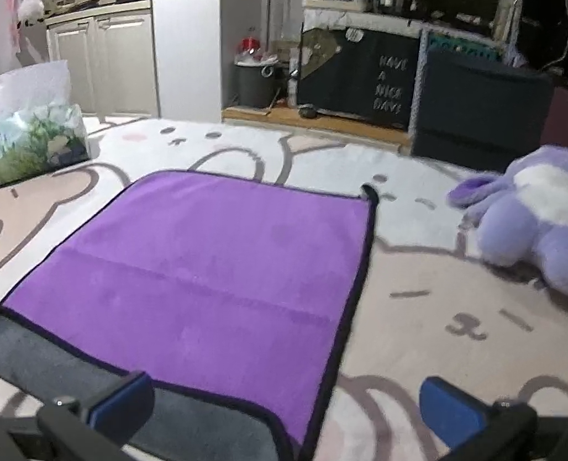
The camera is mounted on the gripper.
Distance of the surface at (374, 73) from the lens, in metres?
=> 1.956
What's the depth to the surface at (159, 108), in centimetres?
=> 241.2
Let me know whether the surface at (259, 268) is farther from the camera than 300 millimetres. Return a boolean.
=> True
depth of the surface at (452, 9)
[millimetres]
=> 1894
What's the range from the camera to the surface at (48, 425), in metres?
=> 0.069
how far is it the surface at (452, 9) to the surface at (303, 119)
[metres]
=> 1.066
